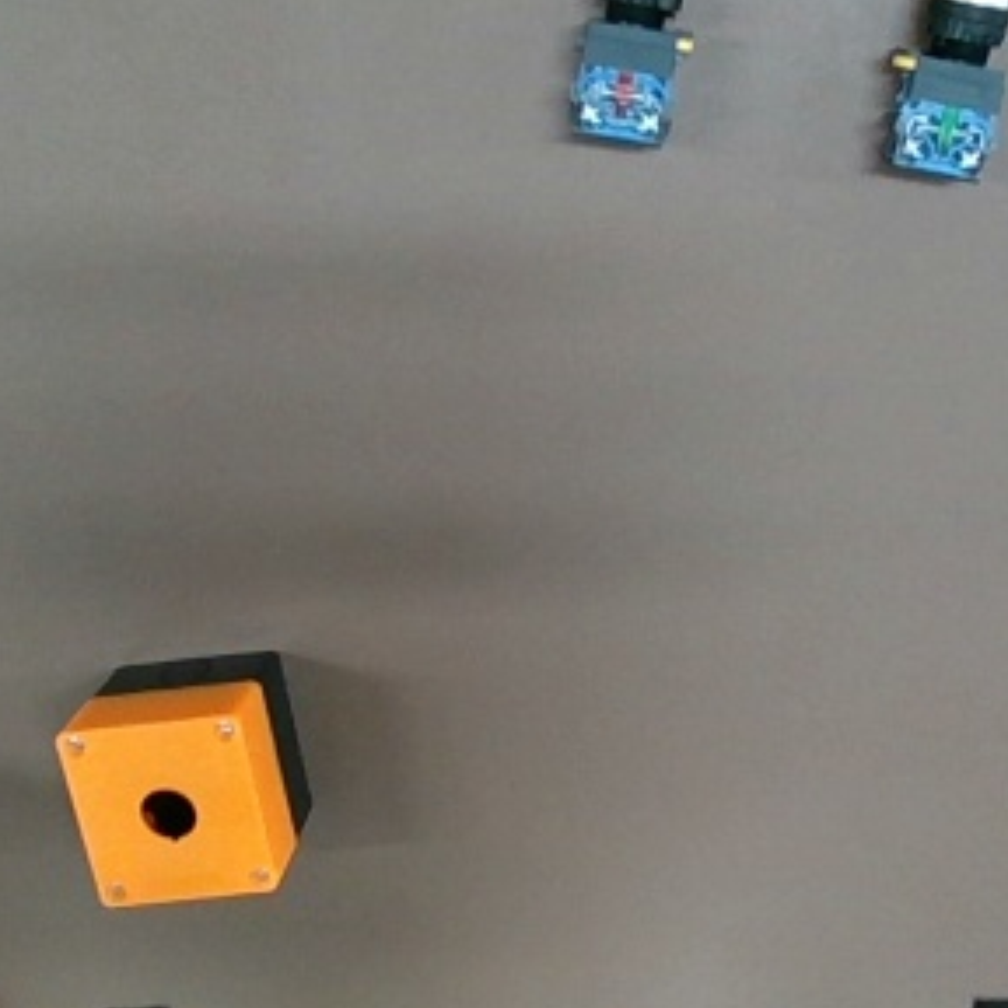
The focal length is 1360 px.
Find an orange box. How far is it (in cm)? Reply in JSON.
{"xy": [176, 778], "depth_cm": 51.6}
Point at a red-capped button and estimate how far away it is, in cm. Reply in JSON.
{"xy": [638, 19], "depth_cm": 47.1}
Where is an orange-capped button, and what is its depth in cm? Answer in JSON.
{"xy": [960, 57], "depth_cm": 47.9}
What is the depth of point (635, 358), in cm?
52.9
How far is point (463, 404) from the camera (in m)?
0.535
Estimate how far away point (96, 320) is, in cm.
52.2
